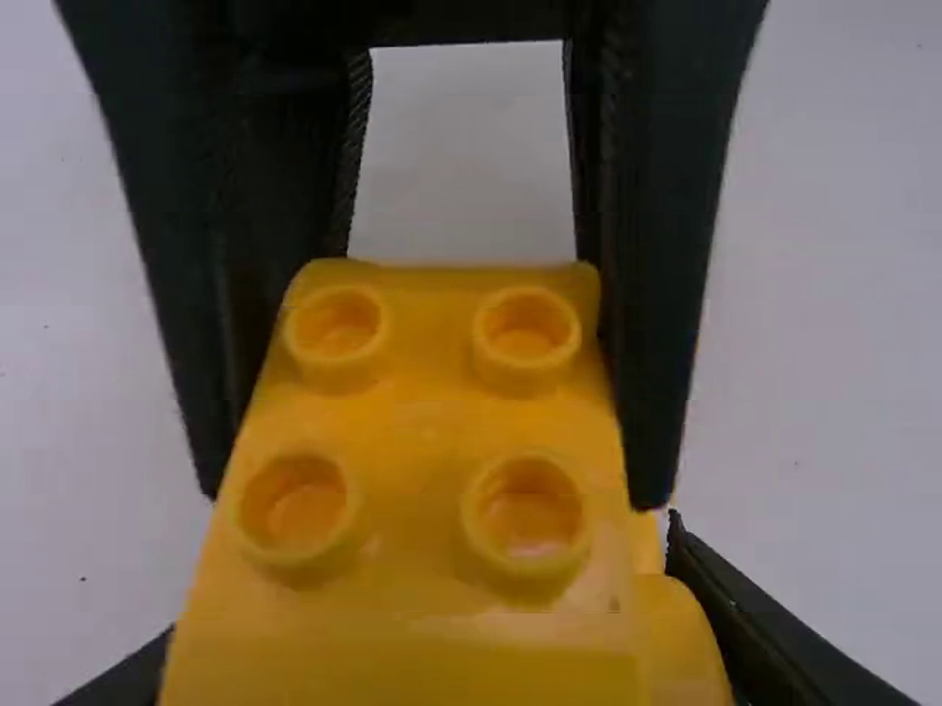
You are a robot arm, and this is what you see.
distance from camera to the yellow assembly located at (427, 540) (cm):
5
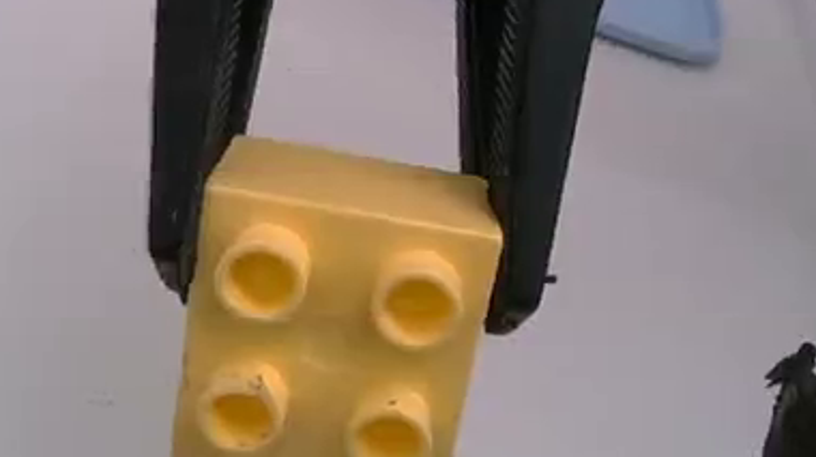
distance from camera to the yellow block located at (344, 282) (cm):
9
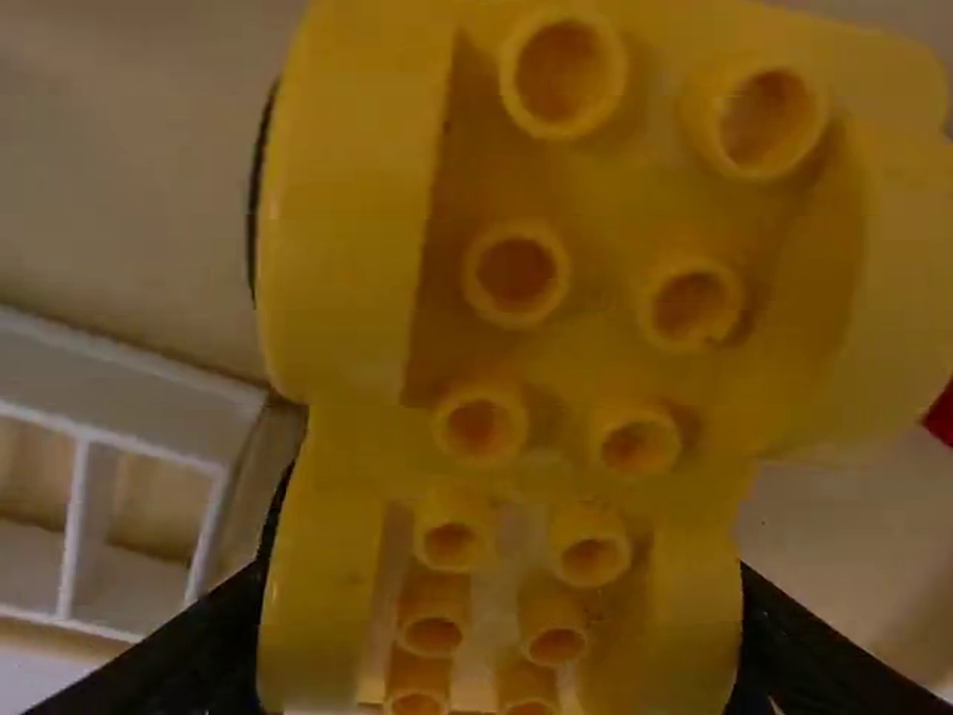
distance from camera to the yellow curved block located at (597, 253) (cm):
5
